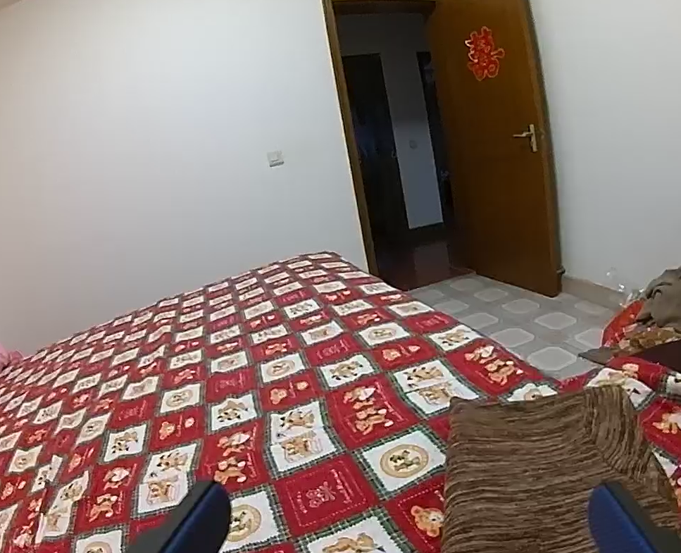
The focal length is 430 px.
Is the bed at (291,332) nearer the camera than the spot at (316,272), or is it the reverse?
The bed at (291,332)
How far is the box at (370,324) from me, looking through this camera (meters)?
Not visible
